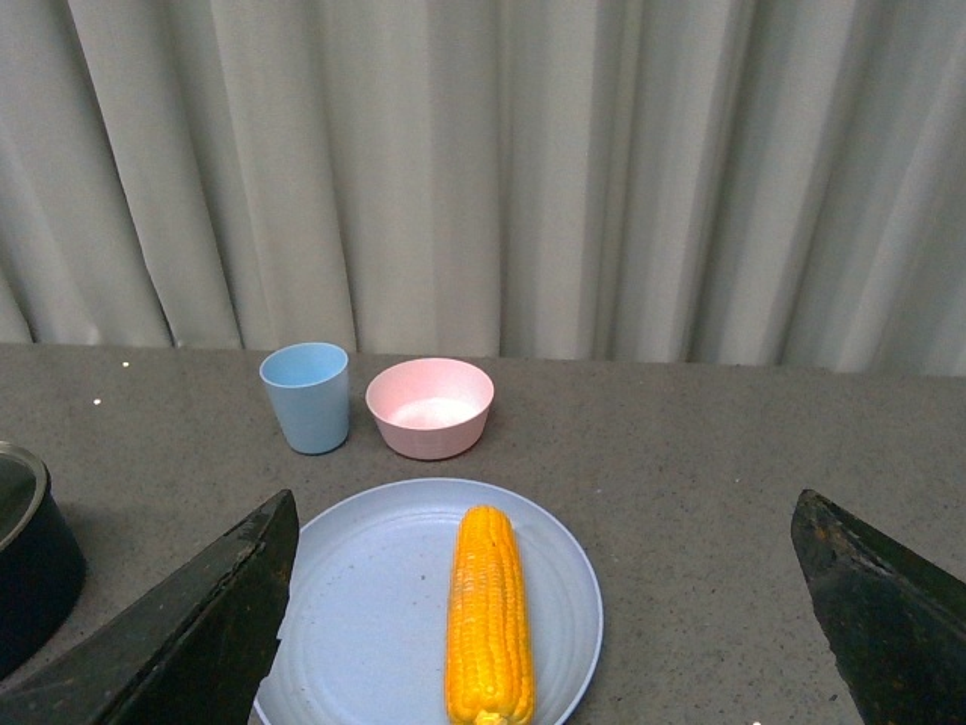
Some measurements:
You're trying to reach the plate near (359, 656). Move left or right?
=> left
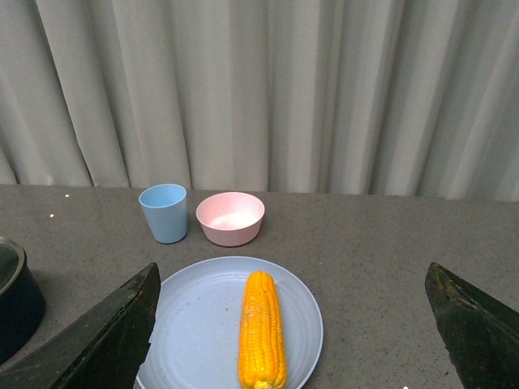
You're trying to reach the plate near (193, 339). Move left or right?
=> left
